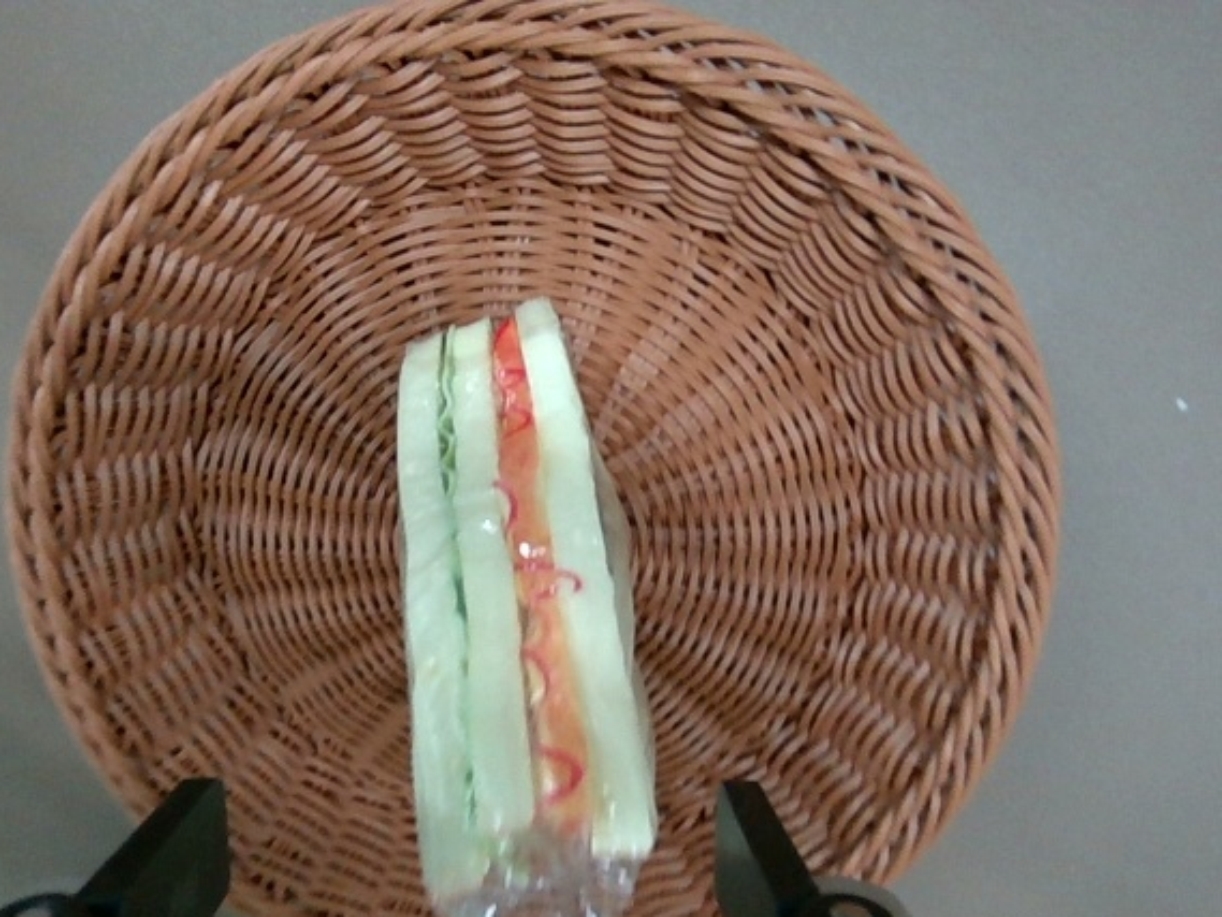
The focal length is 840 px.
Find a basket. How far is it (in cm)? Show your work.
Pixel: (808, 366)
Edge pixels: (9, 502), (1057, 502)
Apparent span = 1057 - 9 = 1048 px
True span: about 29.0 cm
Distance = focal length * true span / apparent span = 840 * 29.0 / 1048 = 23.2 cm
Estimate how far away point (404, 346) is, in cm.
25.4
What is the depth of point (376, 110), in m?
0.219
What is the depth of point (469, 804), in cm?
17.0
